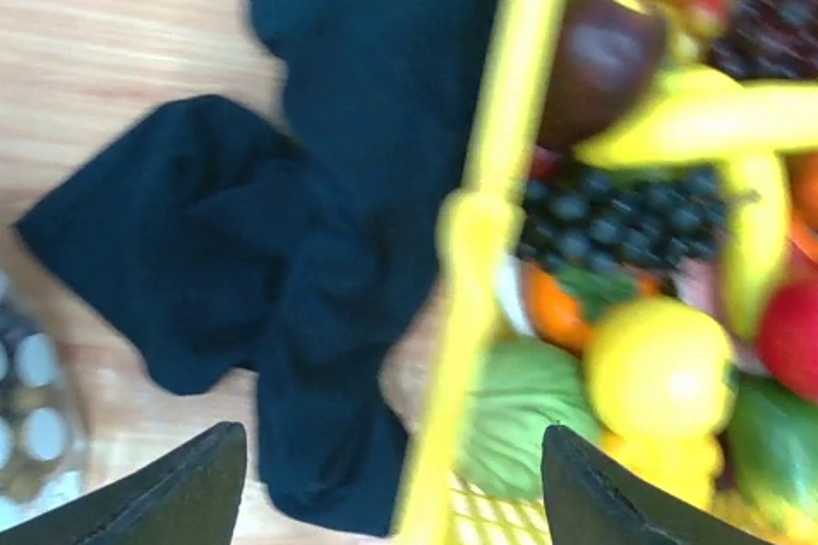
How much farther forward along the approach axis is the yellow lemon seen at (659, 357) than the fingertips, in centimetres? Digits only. 13.9
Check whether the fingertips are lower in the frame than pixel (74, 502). no
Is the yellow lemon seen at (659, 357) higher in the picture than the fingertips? yes
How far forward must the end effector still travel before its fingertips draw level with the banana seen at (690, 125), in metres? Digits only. 0.241
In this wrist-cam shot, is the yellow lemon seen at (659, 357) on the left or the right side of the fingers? right
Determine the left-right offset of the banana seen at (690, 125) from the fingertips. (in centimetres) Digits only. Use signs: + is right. +15.0
